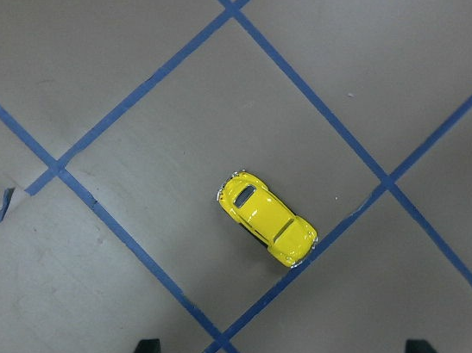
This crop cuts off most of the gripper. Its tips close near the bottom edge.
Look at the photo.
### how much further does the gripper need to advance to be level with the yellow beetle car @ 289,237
Roughly 22.8 centimetres.

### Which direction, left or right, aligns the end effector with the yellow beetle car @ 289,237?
Right, I think.

